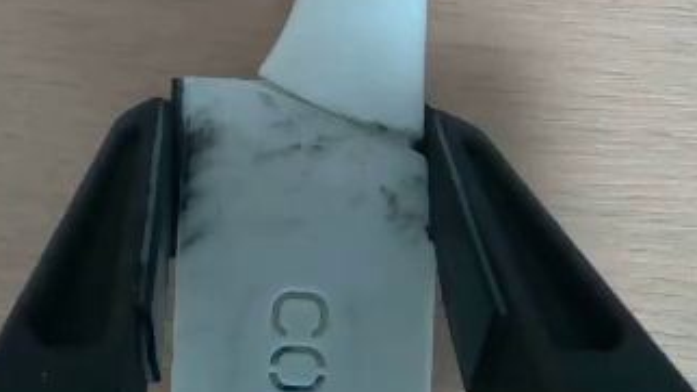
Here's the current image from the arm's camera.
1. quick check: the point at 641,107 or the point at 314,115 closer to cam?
The point at 314,115 is in front.
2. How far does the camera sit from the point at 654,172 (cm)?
16.8 cm, roughly.
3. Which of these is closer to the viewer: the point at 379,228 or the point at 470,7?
Going with the point at 379,228.
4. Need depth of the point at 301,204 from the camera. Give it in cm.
The point at 301,204 sits about 12.2 cm away.
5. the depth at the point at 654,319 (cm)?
16.6 cm or so.
